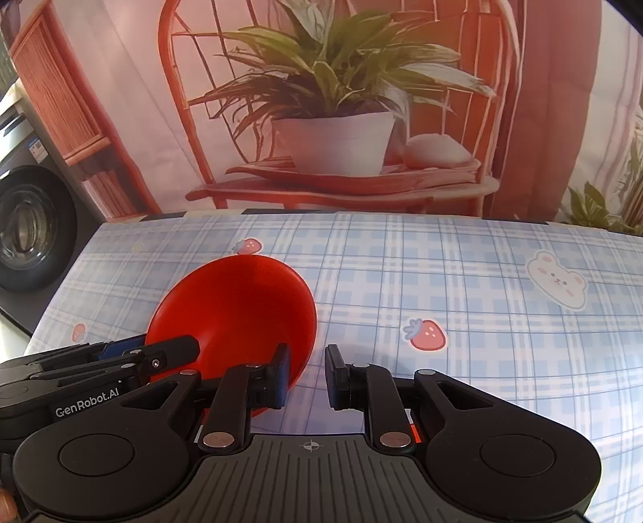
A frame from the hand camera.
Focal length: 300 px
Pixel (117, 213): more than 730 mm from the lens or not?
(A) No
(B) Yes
A
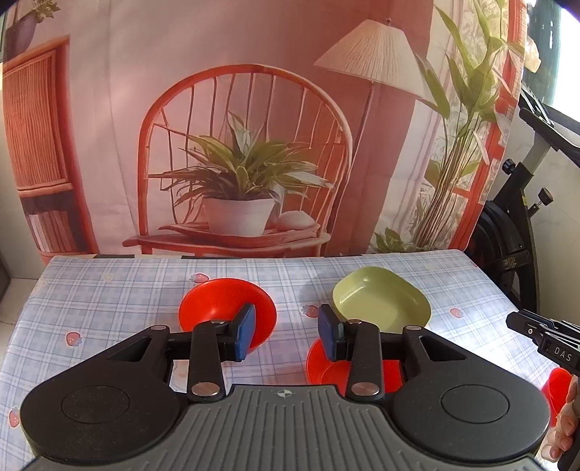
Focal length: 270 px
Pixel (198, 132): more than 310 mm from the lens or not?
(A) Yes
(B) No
A
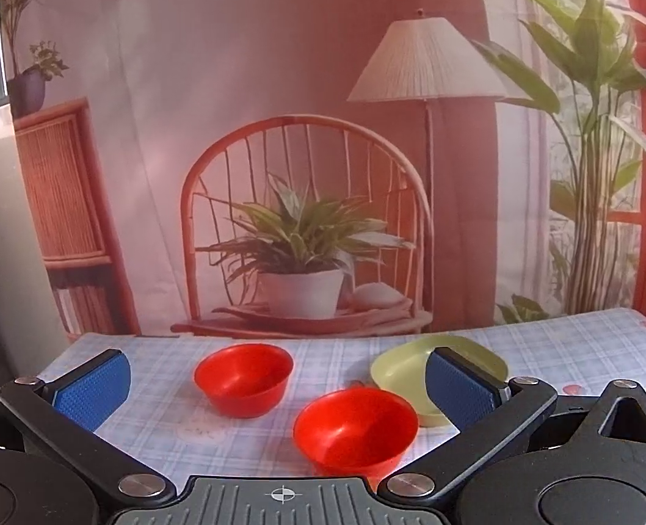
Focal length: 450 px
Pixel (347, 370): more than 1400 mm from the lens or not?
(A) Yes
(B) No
B
